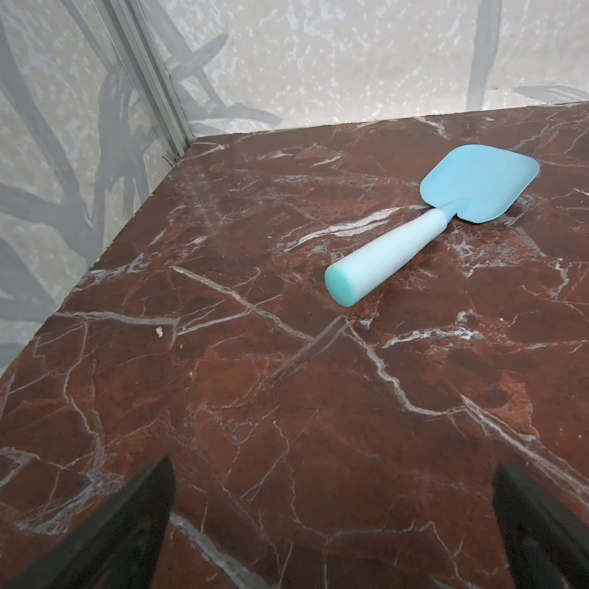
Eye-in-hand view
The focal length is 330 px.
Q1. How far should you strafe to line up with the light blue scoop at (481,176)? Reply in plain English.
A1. The side-to-side move that centers the gripper on the light blue scoop at (481,176) is 0.122 metres to the right.

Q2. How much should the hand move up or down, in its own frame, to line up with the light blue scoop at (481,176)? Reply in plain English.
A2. For the arm to point straight at the light blue scoop at (481,176), its up/down shift in the gripper's own frame is 0.048 metres up.

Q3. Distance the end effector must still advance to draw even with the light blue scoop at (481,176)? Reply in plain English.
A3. The forward distance from the fingertips along the approach axis to the light blue scoop at (481,176) is 0.208 metres.

